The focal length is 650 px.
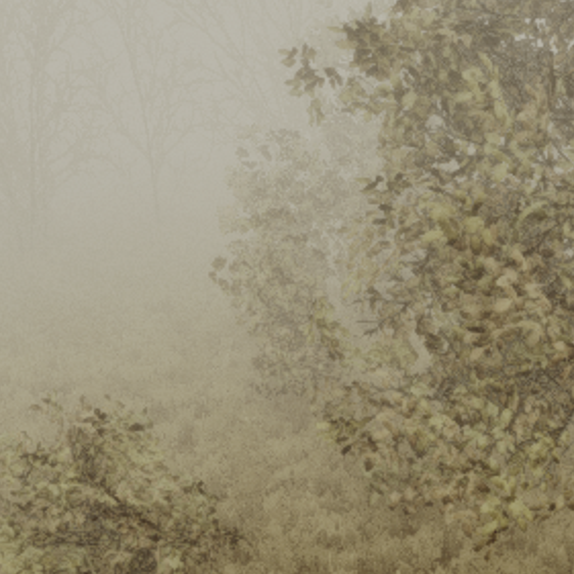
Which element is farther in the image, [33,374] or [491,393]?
[33,374]

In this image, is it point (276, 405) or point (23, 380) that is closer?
point (276, 405)

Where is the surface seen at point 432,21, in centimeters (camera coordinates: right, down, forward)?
(122, -213, 543)

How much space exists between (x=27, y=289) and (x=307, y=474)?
492 inches

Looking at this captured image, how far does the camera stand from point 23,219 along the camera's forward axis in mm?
24173

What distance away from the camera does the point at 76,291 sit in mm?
18060

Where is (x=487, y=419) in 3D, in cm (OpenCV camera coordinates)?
(184, 122, 567)

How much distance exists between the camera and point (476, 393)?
5669 millimetres

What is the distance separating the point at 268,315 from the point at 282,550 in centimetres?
440

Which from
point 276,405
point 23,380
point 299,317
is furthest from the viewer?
point 23,380

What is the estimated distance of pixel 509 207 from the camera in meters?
5.67

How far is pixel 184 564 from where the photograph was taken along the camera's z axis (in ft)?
22.1

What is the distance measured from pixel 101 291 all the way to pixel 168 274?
2256 mm

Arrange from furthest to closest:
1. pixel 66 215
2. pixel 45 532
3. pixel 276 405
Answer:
pixel 66 215 > pixel 276 405 > pixel 45 532

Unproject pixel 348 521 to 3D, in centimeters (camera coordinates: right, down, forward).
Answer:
(73, 275, 735)

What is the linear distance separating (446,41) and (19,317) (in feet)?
45.9

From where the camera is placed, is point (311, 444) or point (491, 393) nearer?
point (491, 393)

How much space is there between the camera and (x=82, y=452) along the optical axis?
6723 millimetres

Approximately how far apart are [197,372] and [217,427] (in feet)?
7.96

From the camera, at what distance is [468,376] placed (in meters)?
6.00

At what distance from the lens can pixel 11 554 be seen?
601 centimetres

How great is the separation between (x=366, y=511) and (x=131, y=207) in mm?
27553
